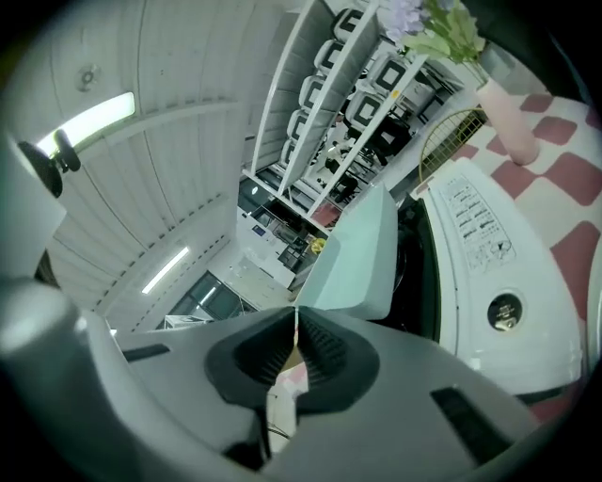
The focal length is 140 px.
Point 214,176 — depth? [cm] That's 237.0 centimeters.
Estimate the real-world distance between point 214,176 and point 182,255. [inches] Roughly 67.4 inches.
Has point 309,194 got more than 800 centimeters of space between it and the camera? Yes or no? no
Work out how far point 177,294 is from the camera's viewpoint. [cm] Maybe 345.8 centimeters.
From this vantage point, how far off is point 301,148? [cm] Depth: 117.0 centimeters.
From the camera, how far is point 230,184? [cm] Somewhere near 288.4 centimeters.
